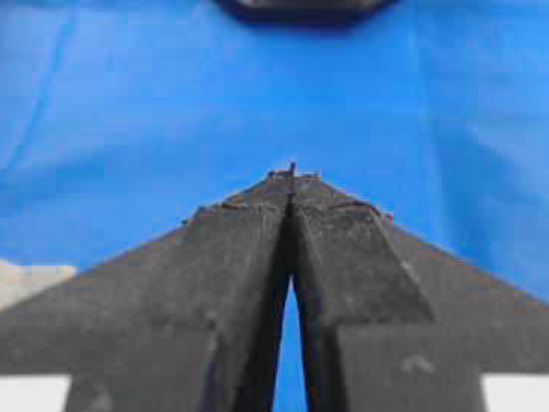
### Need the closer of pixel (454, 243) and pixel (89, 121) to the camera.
pixel (454, 243)

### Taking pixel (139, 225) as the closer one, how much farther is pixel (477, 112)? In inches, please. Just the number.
3

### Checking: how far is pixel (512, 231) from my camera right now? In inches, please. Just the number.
22

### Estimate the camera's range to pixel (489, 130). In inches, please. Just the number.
24

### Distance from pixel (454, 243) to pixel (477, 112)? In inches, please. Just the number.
5

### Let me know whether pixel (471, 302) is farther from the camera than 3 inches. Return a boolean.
True

